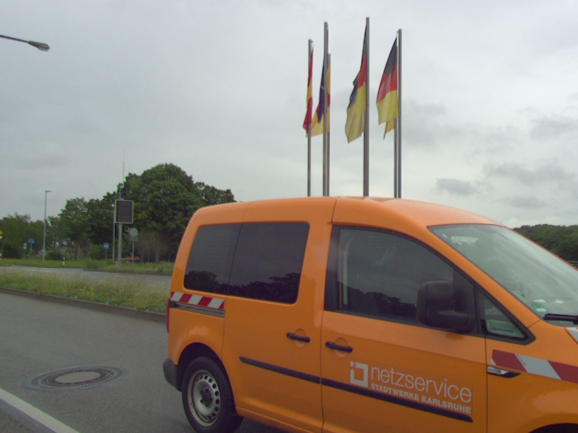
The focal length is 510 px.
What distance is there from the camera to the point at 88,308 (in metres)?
11.3

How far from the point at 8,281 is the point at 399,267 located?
1535 cm

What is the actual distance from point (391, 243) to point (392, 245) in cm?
6

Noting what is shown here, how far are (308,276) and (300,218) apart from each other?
0.76 metres

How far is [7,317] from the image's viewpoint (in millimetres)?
10287

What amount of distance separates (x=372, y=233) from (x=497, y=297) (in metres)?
1.28

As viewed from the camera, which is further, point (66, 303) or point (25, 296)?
point (25, 296)

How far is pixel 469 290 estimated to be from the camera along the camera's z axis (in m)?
3.67

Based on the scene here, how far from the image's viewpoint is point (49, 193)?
61.4m

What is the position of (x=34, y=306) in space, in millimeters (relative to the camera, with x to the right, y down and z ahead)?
(-5720, 2012, 11843)

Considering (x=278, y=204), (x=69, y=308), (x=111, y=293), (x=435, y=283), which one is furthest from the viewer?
(x=111, y=293)

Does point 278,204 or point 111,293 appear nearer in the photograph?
point 278,204

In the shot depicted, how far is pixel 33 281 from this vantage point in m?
15.8

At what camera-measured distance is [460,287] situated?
377 centimetres

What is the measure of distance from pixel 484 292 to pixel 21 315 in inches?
380

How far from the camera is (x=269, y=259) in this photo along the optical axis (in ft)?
11.4

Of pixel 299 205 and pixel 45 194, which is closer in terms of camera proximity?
pixel 299 205

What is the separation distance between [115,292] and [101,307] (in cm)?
143

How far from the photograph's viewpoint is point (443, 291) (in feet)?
12.7

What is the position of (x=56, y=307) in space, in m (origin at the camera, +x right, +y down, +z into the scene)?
(-5.13, 1.99, 11.59)

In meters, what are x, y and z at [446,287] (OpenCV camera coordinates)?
(1.16, 0.50, 3.64)

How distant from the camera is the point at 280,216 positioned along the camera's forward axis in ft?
13.1

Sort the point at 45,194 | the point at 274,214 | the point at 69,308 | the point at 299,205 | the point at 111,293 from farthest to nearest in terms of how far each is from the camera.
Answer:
the point at 45,194 > the point at 111,293 > the point at 69,308 > the point at 299,205 > the point at 274,214
